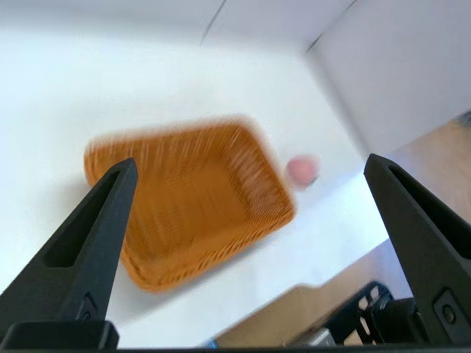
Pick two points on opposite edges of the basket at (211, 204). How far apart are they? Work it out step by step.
Real span ≈ 20.4 cm
Edges: (164, 131), (219, 262)
Span in the image = √((219 − 164)² + (262 − 131)²) = 142 px
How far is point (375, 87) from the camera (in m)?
0.904
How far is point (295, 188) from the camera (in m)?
0.719
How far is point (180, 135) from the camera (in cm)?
48.3
